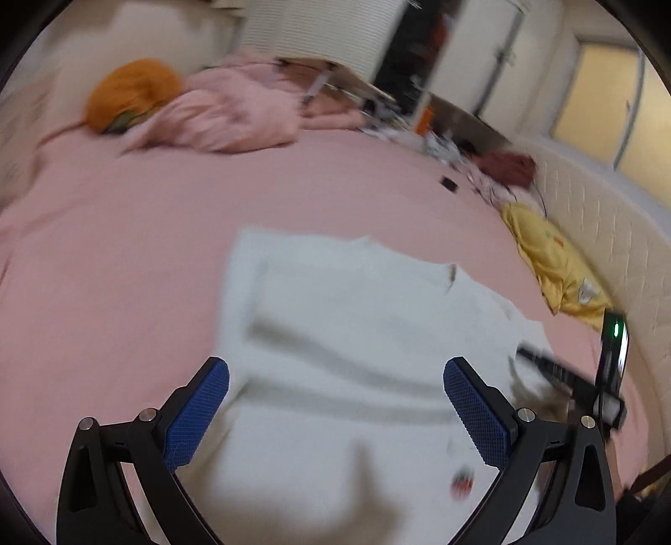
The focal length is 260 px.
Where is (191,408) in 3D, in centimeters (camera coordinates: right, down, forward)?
(-4.9, 4.2, 7.1)

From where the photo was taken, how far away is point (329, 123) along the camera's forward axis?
95.4 centimetres

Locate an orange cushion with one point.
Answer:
(132, 94)

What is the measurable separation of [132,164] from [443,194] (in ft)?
2.855

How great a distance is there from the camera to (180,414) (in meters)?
0.065

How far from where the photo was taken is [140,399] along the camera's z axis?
0.444 feet

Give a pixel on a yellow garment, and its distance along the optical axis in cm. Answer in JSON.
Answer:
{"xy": [553, 260], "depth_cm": 53.0}

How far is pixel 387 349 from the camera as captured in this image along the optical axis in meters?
0.241

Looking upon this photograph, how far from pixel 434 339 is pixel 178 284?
0.905 ft

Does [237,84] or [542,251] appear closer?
[237,84]

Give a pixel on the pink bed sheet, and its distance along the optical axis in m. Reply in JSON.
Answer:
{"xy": [125, 260], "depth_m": 0.214}

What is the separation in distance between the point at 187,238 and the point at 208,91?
50.7cm

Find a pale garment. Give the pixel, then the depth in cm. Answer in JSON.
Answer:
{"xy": [352, 335], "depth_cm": 24.0}

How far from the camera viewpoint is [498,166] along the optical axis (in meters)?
1.056

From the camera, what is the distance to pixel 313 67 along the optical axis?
79.8 cm

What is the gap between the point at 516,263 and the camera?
571mm

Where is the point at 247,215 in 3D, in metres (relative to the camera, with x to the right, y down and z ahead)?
(-0.123, -0.098, 0.340)

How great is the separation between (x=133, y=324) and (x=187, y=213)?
7.34 inches

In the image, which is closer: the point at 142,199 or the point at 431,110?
the point at 142,199

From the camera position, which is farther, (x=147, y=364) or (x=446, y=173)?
(x=446, y=173)

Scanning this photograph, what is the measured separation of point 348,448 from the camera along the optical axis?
6.42 inches
